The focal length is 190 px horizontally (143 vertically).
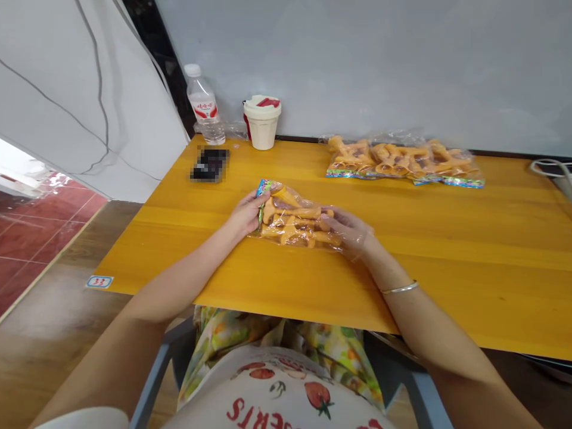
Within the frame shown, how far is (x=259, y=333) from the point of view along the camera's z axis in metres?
0.45

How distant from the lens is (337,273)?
345 millimetres

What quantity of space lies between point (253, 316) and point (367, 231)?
394mm

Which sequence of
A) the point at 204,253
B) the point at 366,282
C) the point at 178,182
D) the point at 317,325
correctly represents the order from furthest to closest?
the point at 317,325, the point at 178,182, the point at 366,282, the point at 204,253

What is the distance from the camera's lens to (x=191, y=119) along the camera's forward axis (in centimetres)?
54.2

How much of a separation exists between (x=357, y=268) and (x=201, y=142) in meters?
0.59

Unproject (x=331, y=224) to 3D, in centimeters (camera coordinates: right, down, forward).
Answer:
(7.9, 2.3, 34.9)

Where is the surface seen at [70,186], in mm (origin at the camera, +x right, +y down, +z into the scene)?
(-1828, -316, 1401)

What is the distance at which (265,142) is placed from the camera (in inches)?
20.43

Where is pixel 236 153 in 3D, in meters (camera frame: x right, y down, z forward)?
(-0.145, -0.237, 0.532)

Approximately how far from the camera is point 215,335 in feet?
1.43

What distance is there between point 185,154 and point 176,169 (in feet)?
0.25

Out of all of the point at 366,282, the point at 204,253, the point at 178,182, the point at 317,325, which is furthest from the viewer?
the point at 317,325

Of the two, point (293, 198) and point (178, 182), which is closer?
point (293, 198)

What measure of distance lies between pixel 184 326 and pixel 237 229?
474mm

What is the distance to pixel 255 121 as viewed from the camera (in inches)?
17.71

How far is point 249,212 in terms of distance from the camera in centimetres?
34.4

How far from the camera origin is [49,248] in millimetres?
1119

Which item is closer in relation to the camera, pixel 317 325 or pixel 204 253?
pixel 204 253

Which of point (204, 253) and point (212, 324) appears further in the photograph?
point (212, 324)

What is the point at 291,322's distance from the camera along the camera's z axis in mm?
510

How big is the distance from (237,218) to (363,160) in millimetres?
376

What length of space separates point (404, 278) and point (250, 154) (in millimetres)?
515
